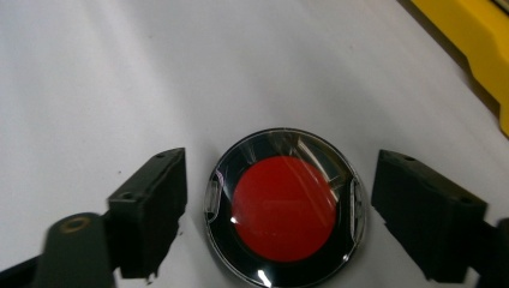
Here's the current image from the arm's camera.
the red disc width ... 0.040 meters
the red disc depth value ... 0.103 meters
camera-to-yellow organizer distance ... 0.110 meters
